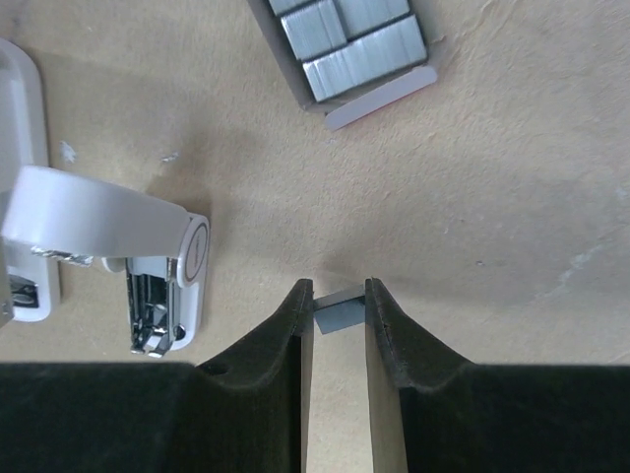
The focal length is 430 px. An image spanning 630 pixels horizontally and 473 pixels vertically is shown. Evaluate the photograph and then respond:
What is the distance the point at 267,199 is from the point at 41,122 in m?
0.078

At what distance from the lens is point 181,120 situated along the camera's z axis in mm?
146

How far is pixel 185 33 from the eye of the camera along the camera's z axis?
5.28 inches

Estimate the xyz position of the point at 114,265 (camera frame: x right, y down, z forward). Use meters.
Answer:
(-0.066, 0.010, 0.146)

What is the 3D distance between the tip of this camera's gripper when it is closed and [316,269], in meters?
0.019

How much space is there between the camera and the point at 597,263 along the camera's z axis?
15.1 centimetres

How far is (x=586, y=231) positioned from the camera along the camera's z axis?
14.6 cm

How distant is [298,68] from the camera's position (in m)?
0.131

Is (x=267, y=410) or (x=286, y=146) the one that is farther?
(x=286, y=146)

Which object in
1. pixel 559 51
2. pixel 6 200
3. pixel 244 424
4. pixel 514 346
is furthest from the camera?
pixel 514 346

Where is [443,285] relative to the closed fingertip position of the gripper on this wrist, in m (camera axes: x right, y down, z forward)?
(0.041, 0.001, 0.013)

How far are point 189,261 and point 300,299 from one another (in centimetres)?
4.6

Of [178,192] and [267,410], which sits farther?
[178,192]

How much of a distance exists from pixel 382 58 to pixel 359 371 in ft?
0.417

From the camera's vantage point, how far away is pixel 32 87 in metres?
0.141

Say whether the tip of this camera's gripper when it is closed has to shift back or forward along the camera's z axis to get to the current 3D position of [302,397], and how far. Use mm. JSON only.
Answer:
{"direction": "back", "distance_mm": 38}

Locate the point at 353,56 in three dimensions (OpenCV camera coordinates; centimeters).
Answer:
(1.1, -5.2, 12.4)

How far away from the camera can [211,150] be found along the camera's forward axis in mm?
149

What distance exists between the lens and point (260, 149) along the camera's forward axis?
147 millimetres

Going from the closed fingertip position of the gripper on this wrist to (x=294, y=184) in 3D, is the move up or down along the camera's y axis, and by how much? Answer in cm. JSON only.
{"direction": "up", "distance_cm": 3.6}

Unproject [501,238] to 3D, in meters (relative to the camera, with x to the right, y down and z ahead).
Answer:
(0.068, 0.001, 0.151)

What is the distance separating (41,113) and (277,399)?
0.432 ft

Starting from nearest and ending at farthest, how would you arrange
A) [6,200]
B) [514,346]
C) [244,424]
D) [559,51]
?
1. [244,424]
2. [559,51]
3. [6,200]
4. [514,346]

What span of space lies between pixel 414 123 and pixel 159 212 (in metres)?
0.082

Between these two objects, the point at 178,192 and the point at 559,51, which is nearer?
the point at 559,51

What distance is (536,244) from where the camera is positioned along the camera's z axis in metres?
0.151

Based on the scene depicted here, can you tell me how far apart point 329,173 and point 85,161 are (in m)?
0.086
